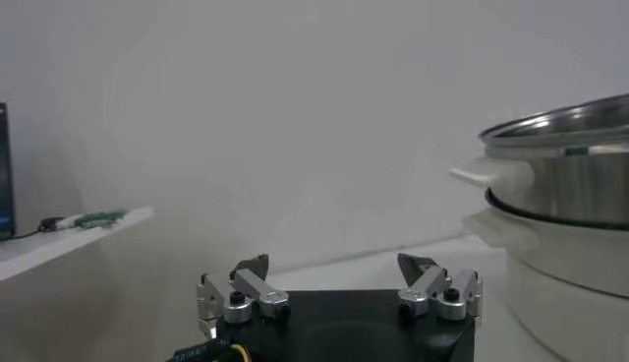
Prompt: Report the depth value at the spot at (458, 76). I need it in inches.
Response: 23.5

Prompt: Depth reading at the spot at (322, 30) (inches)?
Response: 23.5

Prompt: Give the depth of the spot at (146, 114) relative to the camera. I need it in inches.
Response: 25.7

